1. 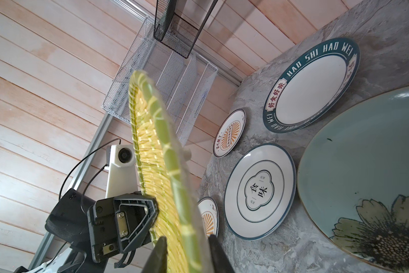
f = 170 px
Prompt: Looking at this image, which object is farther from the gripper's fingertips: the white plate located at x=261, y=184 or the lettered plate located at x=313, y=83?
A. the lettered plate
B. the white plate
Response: A.

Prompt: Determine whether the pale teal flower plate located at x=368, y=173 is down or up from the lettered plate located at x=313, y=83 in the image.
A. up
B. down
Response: B.

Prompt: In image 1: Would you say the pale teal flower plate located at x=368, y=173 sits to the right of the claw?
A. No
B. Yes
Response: B.

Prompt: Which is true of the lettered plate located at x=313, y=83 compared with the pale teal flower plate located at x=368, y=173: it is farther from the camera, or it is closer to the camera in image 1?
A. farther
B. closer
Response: A.

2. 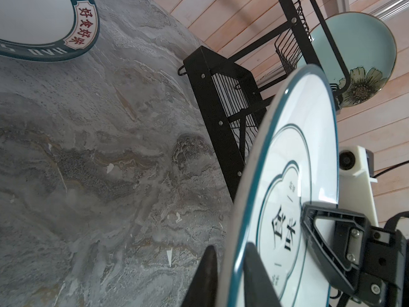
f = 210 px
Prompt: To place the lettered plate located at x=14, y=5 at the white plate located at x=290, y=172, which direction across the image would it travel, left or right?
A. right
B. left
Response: A.

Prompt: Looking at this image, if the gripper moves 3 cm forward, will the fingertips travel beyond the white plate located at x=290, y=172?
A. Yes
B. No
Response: B.

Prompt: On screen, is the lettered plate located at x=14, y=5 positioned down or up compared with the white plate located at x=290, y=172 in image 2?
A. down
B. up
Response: B.

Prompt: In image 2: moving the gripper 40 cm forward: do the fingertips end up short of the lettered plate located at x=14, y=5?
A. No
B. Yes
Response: A.

